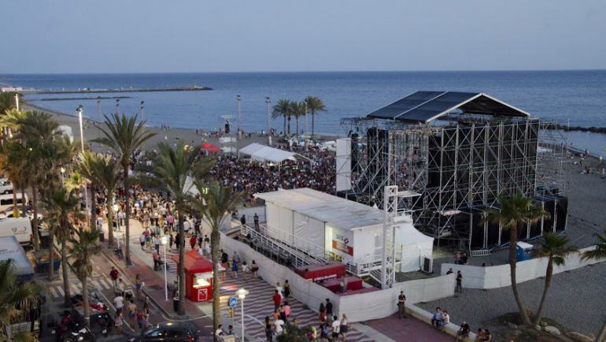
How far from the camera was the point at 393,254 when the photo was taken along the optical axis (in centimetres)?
2078

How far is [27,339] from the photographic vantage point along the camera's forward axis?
1020 centimetres

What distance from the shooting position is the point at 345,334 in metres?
18.0

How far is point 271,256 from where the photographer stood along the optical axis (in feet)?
82.4

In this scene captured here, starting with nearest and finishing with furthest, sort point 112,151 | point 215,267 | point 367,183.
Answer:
point 215,267 < point 367,183 < point 112,151

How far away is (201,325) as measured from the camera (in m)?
19.1

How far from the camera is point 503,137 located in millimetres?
30609

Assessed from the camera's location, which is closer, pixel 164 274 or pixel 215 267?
pixel 215 267

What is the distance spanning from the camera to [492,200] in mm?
30969

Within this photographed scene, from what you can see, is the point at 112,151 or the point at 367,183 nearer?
the point at 367,183

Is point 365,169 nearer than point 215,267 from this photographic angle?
No

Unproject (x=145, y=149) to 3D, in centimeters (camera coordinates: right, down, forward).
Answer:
(-1736, -239, 6419)

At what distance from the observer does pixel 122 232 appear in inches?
1235

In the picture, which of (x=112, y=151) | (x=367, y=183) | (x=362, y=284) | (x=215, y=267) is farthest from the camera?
(x=112, y=151)

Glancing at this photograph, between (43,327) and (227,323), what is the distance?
5805mm

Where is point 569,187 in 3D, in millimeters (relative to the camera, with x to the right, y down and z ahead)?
(20114, 1218, 43844)

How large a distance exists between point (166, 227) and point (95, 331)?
487 inches

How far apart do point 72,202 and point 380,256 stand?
1198cm

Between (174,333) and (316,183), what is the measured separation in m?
25.4

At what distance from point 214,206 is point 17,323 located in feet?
20.0

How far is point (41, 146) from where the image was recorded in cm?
2550

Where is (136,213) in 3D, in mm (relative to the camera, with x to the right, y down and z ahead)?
(-9638, 2484, 33625)

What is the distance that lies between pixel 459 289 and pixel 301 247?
7.02 m
